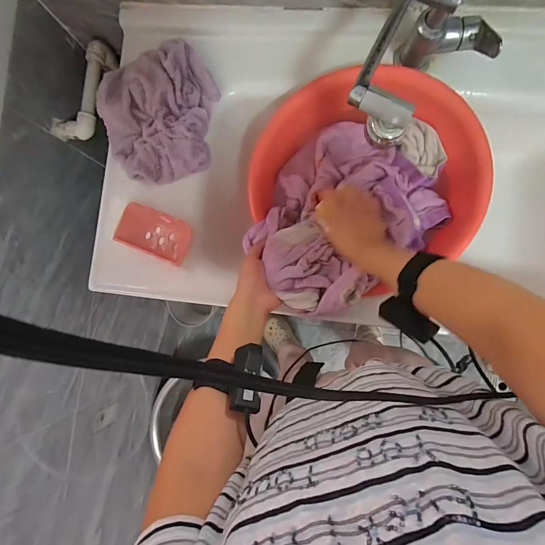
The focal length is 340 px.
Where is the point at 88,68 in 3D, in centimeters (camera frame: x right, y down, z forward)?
(-38.2, -42.4, 69.9)

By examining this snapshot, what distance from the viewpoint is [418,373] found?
385mm

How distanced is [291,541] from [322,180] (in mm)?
508

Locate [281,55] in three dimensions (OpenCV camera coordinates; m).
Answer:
(0.016, -0.372, 0.577)

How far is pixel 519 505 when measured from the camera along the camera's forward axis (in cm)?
16.9

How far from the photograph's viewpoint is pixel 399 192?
0.569 metres

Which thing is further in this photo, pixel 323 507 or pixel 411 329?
pixel 411 329

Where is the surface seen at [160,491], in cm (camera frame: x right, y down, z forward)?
(-10.7, 21.0, 32.2)

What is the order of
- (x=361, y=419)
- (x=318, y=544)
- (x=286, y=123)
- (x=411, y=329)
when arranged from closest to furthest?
(x=318, y=544) → (x=361, y=419) → (x=411, y=329) → (x=286, y=123)

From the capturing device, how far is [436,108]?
0.542 meters

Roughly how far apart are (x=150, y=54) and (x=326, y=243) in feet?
1.450

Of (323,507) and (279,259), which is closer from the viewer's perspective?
(323,507)

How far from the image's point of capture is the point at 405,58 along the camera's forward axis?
0.528m

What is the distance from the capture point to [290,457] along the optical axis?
0.849ft

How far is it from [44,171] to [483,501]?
0.842m

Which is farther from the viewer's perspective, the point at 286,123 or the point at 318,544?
the point at 286,123

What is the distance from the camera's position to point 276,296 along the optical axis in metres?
0.498

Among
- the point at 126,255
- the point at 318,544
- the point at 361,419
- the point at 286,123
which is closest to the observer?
the point at 318,544

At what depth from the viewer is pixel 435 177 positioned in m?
0.570

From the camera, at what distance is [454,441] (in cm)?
21.6

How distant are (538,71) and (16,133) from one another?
35.49 inches

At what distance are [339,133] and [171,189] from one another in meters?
0.328

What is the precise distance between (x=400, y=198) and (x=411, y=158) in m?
0.080
